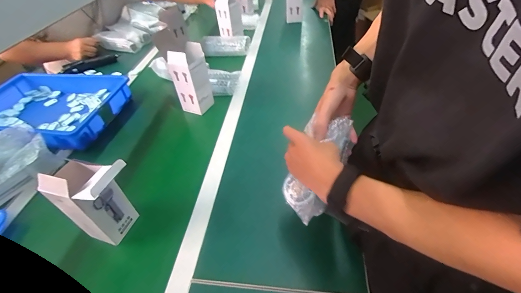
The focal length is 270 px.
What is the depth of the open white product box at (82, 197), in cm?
48.5
